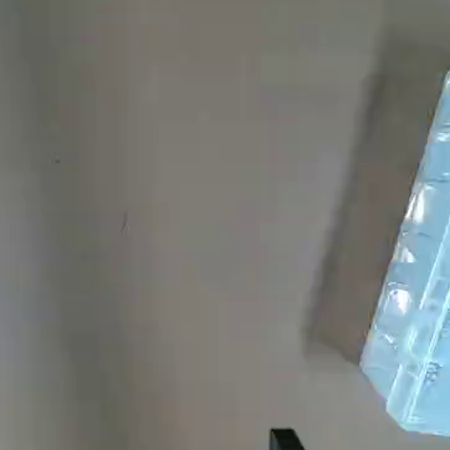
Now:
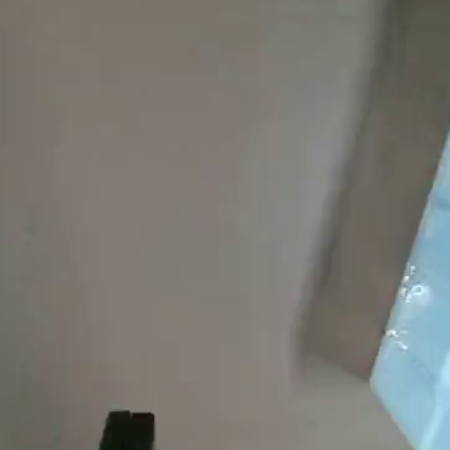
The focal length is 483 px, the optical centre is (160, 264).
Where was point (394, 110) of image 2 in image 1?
[377, 164]
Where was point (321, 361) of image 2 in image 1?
[322, 343]
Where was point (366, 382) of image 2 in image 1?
[356, 365]
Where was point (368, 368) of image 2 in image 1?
[358, 355]
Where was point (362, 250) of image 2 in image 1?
[354, 260]
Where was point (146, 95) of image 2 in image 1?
[212, 143]
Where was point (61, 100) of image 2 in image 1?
[158, 142]
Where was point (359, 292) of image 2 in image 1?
[351, 292]
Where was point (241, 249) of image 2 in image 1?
[268, 252]
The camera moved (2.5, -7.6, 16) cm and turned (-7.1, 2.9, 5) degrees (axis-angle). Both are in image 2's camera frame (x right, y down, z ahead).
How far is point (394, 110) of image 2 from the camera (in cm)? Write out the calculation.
Same point in image 1: (377, 164)
Lens distortion: small
Without the rotation = (377, 164) rotated by (7.1, -2.9, -5) degrees = (343, 84)
Disparity in x = 343 - 394 = -51 px
Pixels from centre = 343 - 160 = 183 px
Depth = (focal length * move right - pixels from centre * move ahead) / disparity = (483 * 2.5 - 183 * 16) / (-51) = (1207.5 - 2928) / (-51) = -1720.5 / (-51) = 33.7 cm
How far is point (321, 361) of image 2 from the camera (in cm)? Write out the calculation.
Same point in image 1: (322, 343)
Lens distortion: small
Without the rotation = (322, 343) rotated by (7.1, -2.9, -5) degrees = (297, 269)
Disparity in y = 269 - 361 = -92 px
Pixels from centre = 269 - 264 = 5 px
Depth = (focal length * move down - pixels from centre * move ahead) / disparity = (483 * (-7.6) - 5 * 16) / (-92) = (-3670.8 - 80) / (-92) = -3750.8 / (-92) = 40.8 cm
